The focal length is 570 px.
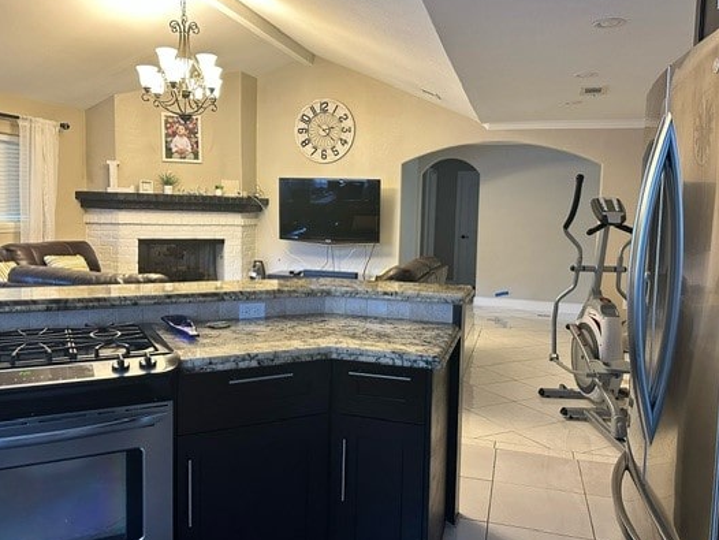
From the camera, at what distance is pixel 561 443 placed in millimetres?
3612

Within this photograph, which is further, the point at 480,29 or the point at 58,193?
the point at 58,193

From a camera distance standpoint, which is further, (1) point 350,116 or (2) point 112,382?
(1) point 350,116

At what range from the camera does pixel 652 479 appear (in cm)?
137

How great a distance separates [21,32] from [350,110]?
3.79 metres

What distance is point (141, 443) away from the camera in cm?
171

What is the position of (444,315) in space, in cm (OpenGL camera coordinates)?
(37, -19, -248)

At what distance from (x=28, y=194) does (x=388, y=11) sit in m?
4.79

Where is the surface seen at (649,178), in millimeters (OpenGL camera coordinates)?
(634, 201, -1256)

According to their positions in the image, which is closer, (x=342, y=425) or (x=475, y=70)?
(x=342, y=425)

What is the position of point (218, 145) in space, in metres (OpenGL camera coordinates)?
(-1.86, 1.63, -7.43)

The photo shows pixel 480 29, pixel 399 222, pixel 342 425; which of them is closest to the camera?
pixel 342 425

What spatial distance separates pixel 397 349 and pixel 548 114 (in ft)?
15.8

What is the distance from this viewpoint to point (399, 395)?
6.49 feet

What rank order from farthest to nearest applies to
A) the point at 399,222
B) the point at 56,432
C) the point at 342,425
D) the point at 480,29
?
1. the point at 399,222
2. the point at 480,29
3. the point at 342,425
4. the point at 56,432

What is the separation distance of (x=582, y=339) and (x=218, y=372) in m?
3.12

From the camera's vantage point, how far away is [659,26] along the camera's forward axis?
300 centimetres

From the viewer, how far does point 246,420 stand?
1896 millimetres

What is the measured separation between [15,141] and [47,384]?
5.70 m

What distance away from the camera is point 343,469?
2.06 m

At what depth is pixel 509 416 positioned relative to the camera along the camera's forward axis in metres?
4.06

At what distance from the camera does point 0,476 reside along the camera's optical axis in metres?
1.59

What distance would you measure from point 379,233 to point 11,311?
5.51 metres
